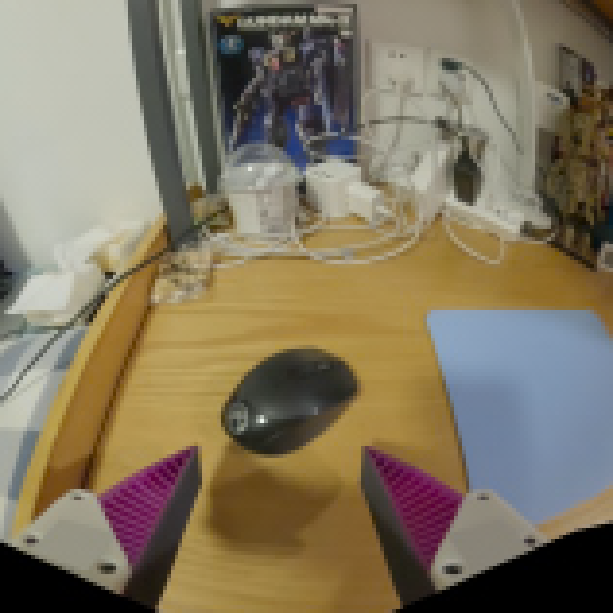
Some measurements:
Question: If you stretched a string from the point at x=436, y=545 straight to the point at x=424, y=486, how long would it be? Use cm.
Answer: ~3.8 centimetres

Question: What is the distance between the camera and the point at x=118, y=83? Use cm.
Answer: ~42.2 centimetres

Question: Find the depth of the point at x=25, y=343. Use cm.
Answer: ~35.3 centimetres

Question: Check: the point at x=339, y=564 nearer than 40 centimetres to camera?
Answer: yes

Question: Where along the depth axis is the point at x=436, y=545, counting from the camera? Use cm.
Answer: ~7.3 centimetres

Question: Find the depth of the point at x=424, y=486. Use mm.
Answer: ~110 millimetres

